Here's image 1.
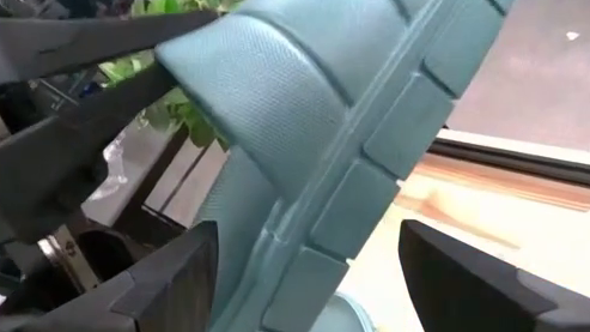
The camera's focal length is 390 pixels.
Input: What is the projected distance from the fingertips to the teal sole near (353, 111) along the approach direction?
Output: 0.3 in
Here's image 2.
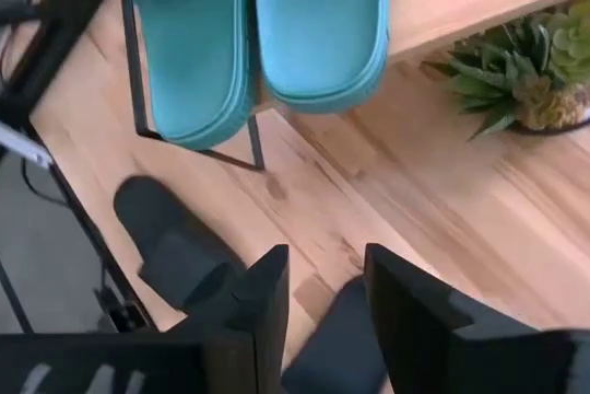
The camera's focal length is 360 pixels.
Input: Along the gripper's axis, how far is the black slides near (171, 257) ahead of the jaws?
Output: 10.0 in
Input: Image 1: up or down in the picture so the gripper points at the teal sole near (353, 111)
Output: up
